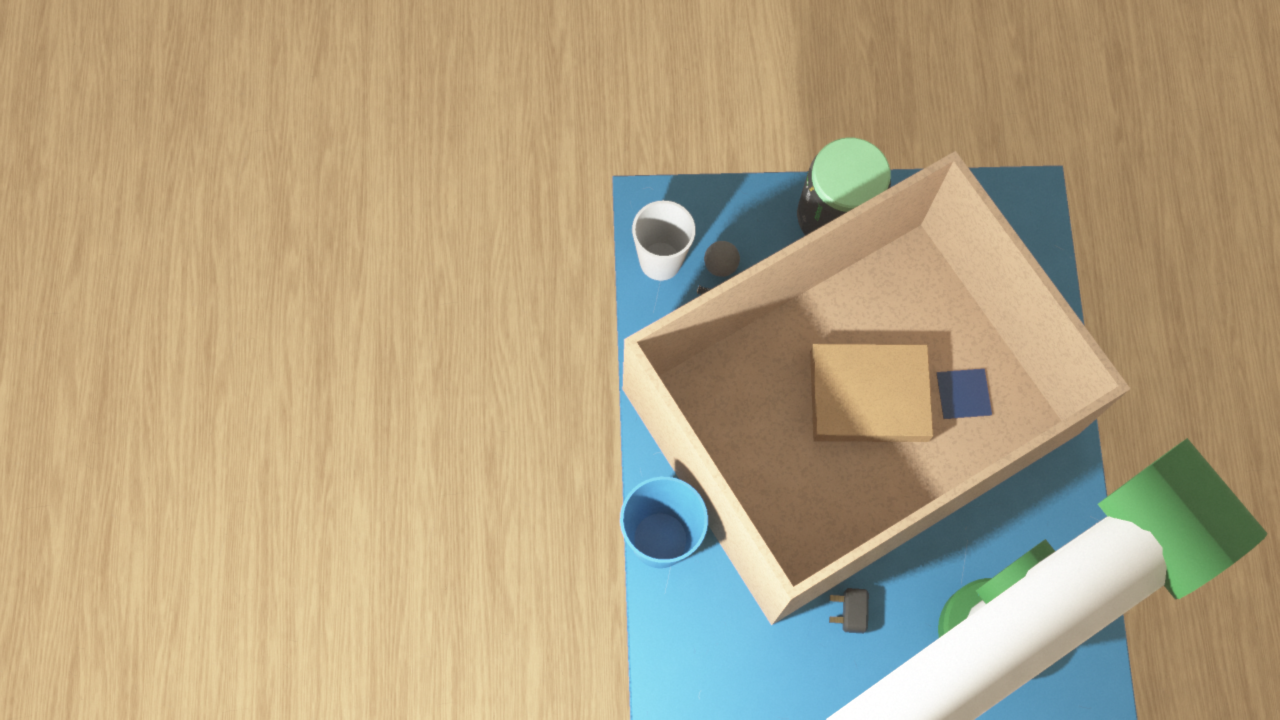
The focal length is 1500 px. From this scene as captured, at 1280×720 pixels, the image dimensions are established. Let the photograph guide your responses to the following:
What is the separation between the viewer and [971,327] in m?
1.672

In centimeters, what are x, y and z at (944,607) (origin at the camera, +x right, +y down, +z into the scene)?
(31.7, 25.7, 156.4)

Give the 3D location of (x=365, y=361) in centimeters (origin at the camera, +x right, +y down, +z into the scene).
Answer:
(-43.3, 0.2, 237.1)

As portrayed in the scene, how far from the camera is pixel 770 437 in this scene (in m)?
1.628

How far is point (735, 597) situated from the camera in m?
1.576

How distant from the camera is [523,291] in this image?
7.919ft

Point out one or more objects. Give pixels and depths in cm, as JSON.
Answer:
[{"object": "tile", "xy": [964, 393], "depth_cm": 164.6}, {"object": "ball", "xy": [721, 258], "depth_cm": 165.3}]

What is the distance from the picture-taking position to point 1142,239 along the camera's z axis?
2466mm

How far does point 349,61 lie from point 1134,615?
1.546 metres

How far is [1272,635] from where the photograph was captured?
227.0 cm

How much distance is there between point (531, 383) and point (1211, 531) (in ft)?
4.682

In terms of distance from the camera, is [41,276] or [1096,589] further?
[41,276]

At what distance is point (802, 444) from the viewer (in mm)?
1626

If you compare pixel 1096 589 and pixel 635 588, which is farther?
pixel 635 588

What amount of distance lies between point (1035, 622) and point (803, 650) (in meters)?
0.496

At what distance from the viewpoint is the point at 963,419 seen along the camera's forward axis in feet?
5.377

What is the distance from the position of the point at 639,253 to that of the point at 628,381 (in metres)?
0.144

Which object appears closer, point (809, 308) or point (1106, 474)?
point (809, 308)
